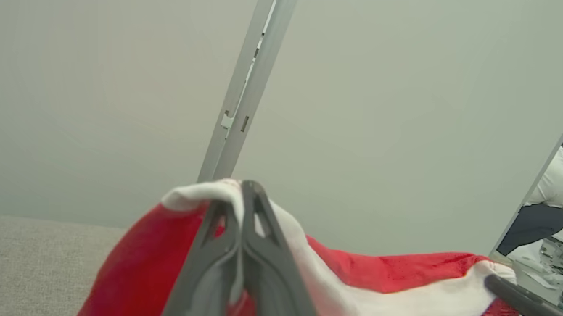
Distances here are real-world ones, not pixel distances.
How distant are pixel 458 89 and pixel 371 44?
10.72 inches

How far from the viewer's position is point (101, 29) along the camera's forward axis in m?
0.555

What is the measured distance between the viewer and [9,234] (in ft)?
1.032

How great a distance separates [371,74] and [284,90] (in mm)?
206

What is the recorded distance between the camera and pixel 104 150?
0.624m

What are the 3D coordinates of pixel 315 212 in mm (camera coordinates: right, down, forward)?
(83, 138, 914)

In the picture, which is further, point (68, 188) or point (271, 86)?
point (271, 86)

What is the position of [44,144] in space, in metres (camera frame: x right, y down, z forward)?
(-0.416, -0.026, 0.570)

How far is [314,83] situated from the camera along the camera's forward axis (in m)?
0.788

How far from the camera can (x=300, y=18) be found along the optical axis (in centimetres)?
72.4

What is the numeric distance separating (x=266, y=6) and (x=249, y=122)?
227 millimetres

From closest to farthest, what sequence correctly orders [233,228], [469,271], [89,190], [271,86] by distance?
[233,228], [469,271], [89,190], [271,86]

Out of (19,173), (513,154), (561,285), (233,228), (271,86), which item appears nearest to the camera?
(233,228)

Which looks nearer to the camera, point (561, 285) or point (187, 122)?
point (187, 122)

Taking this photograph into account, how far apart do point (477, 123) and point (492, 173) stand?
176 millimetres

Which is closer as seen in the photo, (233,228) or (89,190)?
(233,228)

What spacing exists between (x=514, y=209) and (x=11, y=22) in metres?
1.329

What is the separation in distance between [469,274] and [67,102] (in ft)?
1.995

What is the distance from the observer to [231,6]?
647 millimetres

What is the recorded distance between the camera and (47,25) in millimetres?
515

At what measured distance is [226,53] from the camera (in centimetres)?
67.5

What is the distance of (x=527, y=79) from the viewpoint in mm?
986

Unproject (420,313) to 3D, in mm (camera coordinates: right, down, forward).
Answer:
(88, 100, 238)
